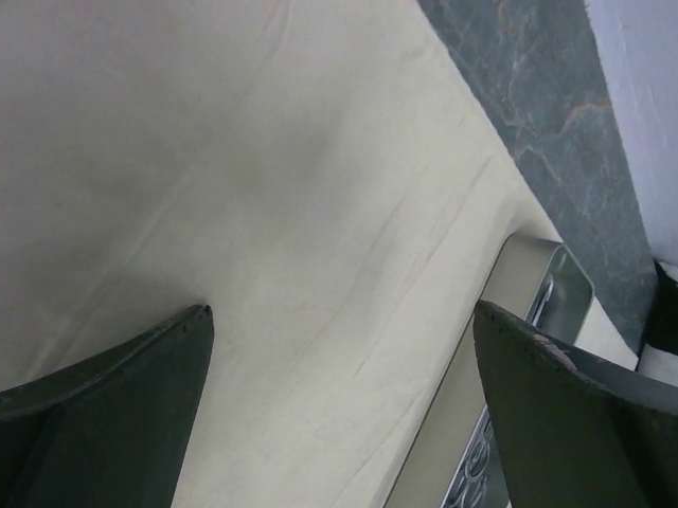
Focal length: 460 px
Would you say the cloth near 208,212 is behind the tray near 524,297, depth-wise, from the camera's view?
No.
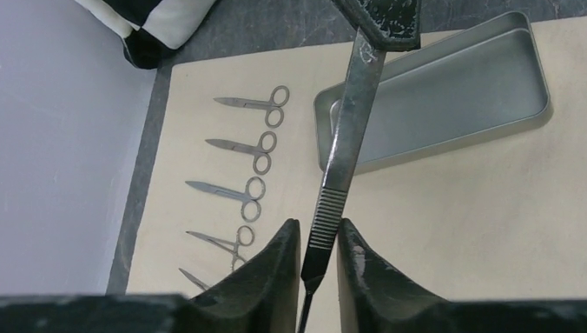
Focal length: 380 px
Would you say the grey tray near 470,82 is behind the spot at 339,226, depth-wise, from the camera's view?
Yes.
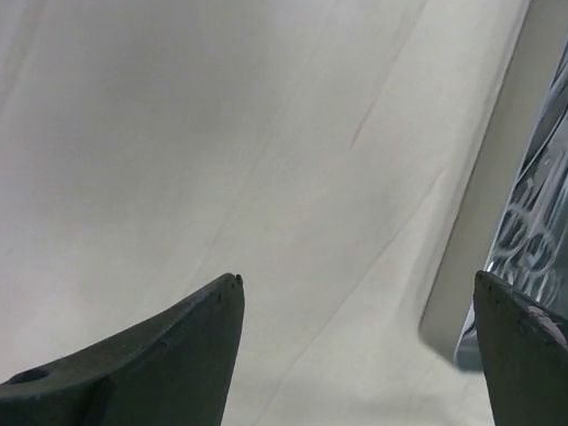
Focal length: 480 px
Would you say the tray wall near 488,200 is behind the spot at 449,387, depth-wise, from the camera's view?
No.
